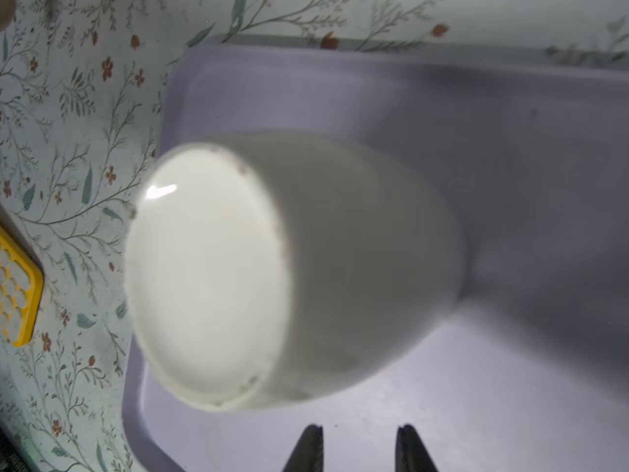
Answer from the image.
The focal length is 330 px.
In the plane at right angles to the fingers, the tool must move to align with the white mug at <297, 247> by 1 cm to the left and 6 cm up.
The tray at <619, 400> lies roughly 10 cm from the fingertips.
